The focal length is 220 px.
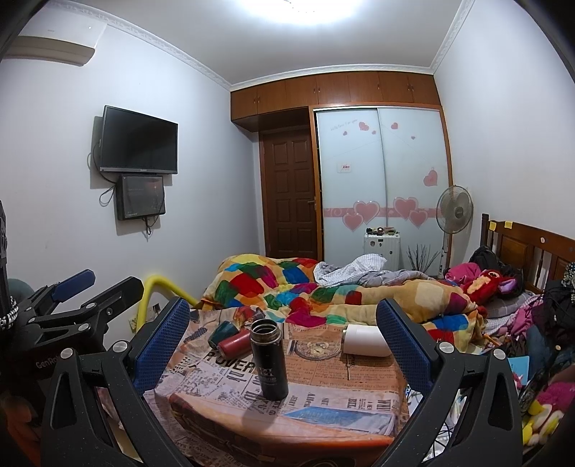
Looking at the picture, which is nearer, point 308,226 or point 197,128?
point 197,128

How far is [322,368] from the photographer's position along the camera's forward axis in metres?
0.502

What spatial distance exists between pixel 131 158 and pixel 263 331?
55.65 inches

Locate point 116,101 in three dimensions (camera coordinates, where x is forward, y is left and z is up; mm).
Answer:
(992, 1126, 936)

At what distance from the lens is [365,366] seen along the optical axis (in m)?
0.479

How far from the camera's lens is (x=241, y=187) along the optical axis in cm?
285.7

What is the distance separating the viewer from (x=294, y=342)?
0.628 meters

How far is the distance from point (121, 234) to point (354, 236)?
7.181 ft

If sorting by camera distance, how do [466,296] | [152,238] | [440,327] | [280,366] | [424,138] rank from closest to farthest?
[280,366], [440,327], [466,296], [152,238], [424,138]

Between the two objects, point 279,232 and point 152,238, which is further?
point 279,232

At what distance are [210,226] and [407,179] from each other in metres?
2.149

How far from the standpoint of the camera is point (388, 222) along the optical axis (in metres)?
2.188

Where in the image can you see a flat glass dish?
(318, 348)

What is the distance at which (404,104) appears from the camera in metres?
1.835

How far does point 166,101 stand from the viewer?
1.450 m

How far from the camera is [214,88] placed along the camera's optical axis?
2.084 metres

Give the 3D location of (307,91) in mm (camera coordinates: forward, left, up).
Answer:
(2146, -310, 1686)

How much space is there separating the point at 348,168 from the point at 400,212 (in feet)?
2.415
